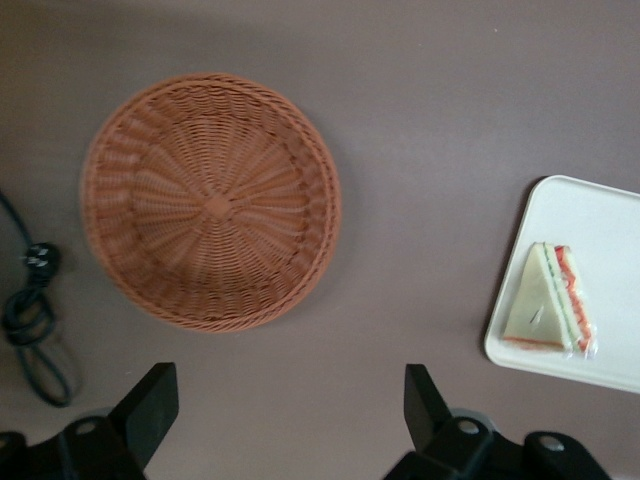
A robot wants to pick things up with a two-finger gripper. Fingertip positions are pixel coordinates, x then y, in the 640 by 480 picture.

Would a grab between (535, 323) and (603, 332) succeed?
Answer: Yes

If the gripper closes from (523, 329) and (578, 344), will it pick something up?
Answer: No

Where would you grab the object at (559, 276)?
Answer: [[538, 313], [605, 326]]

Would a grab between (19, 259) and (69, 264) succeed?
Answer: Yes

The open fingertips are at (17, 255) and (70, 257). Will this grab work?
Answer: Yes

